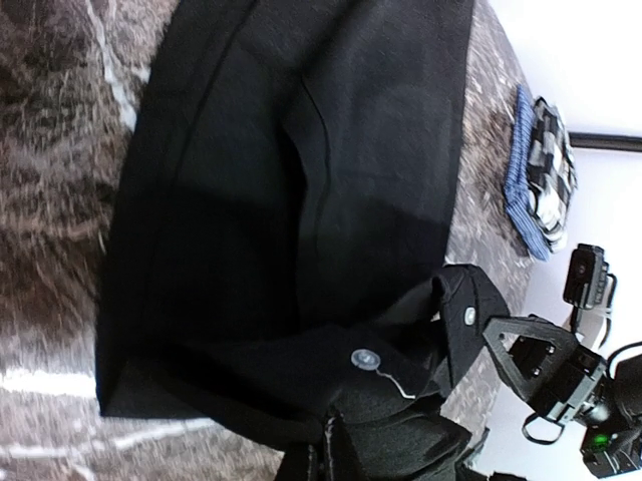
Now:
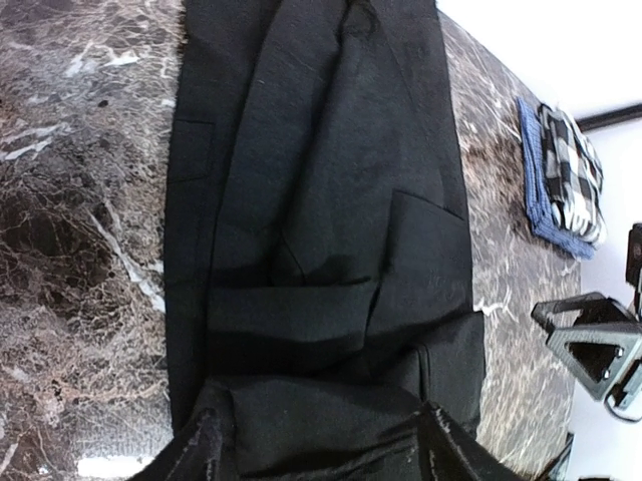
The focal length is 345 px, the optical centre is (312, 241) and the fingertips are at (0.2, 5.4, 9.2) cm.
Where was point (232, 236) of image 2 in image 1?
[243, 62]
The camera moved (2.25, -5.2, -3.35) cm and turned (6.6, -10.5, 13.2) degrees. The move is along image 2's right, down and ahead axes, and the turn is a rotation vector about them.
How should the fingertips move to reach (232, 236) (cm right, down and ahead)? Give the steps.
In image 1: (243, 62)
Lens distortion: too large to triangulate
Estimated depth ≈ 17.7 cm
Right of the camera = (x − centre x) × depth / focal length = (232 − 312) × 17.7 / 345 = -4.1 cm
Down from the camera = (y − centre y) × depth / focal length = (236 − 241) × 17.7 / 345 = -0.3 cm
Offset = (right, down, depth) − fingertips = (-4.1, -0.3, 17.7) − (0.2, 5.4, 9.2) = (-4.3, -5.7, 8.5) cm
Between the fingers? no
